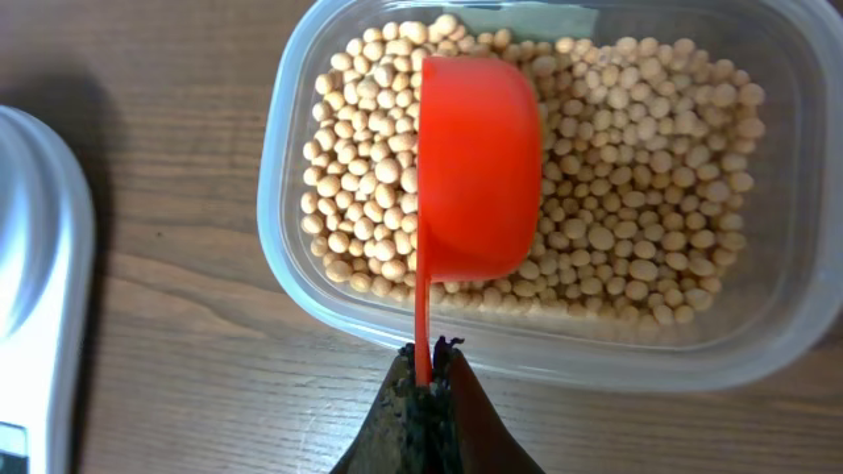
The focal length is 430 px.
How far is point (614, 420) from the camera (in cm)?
17.6
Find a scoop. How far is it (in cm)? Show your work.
Pixel: (478, 119)
Opposite edges: (419, 221), (535, 223)
Apparent span = √((535 - 419)² + (223 - 221)²) = 116 px
Physical span ≈ 2.8 cm
Distance = focal length × physical span / apparent span = 430 × 2.8 / 116 = 10.4 cm
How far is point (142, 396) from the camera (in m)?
0.221
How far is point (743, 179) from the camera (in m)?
0.129
